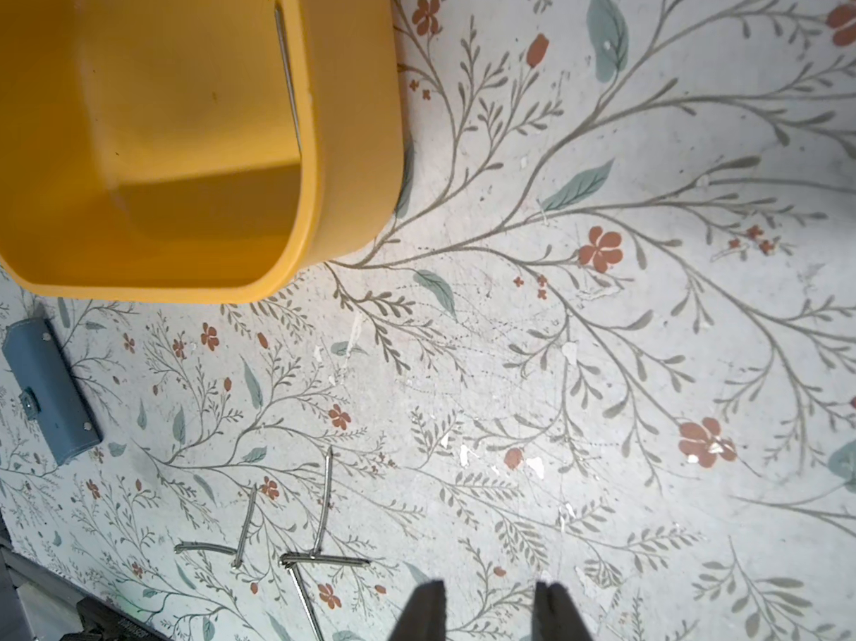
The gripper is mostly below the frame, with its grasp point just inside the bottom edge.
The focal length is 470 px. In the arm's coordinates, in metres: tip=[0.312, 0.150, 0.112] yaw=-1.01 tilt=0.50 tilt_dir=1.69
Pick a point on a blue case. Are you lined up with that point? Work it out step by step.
Blue case: at (51, 401)
Going straight down, the gripper lands at: (616, 411)
Offset right in the picture ≈ -0.431 m
Offset up in the picture ≈ -0.069 m (measured in the arm's xy plane; from this camera angle, the point appears above the landing spot)
Picture right, in the arm's axes = (cos(yaw), sin(yaw)) = (cos(-1.01), sin(-1.01)) = (0.532, -0.847)
Picture up, in the arm's axes = (-sin(yaw), cos(yaw)) = (0.847, 0.532)
Move = offset right · picture right + offset up · picture up = -0.431 · (0.532, -0.847) + (-0.069) · (0.847, 0.532) = (-0.288, 0.328) m
New position = tip + move = (0.312, 0.150) + (-0.288, 0.328) = (0.024, 0.478) m
Length of the move = √((-0.288)² + 0.328²) = 0.436 m
Lined up (within 0.02 m)? 0.436 ≥ 0.02, so no
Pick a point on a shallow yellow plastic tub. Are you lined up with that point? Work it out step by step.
Shallow yellow plastic tub: at (112, 42)
Going straight down, the gripper lands at: (616, 411)
Offset right in the picture ≈ -0.284 m
Offset up in the picture ≈ 0.152 m
Picture right, in the arm's axes = (cos(yaw), sin(yaw)) = (cos(-1.01), sin(-1.01)) = (0.532, -0.847)
Picture up, in the arm's axes = (-sin(yaw), cos(yaw)) = (0.847, 0.532)
Move = offset right · picture right + offset up · picture up = -0.284 · (0.532, -0.847) + 0.152 · (0.847, 0.532) = (-0.022, 0.321) m
New position = tip + move = (0.312, 0.150) + (-0.022, 0.321) = (0.290, 0.471) m
Length of the move = √((-0.022)² + 0.321²) = 0.322 m
Lined up (within 0.02 m)? 0.322 ≥ 0.02, so no
